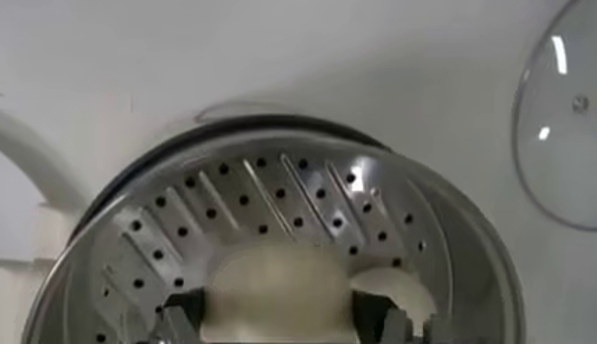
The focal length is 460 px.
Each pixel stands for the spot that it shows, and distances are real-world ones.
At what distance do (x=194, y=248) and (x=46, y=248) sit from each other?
9.3cm

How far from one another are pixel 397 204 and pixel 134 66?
0.25 meters

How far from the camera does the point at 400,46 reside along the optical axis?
1.509 ft

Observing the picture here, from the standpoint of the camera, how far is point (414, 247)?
1.092 feet

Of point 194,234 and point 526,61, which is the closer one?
point 194,234

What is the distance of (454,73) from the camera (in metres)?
0.48

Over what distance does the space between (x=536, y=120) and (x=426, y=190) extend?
275mm

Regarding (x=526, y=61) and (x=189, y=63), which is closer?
(x=189, y=63)

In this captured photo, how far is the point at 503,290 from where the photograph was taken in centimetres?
27.9

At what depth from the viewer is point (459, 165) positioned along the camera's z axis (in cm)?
50.6

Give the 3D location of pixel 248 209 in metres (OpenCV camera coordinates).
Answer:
(-0.033, 0.025, 0.299)

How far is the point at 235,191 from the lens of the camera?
294 millimetres

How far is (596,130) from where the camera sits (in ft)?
1.75

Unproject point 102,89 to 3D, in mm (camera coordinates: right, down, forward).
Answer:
(-173, -72, 395)

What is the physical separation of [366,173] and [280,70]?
0.17 metres

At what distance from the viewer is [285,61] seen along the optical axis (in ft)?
1.42

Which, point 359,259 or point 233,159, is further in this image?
point 359,259
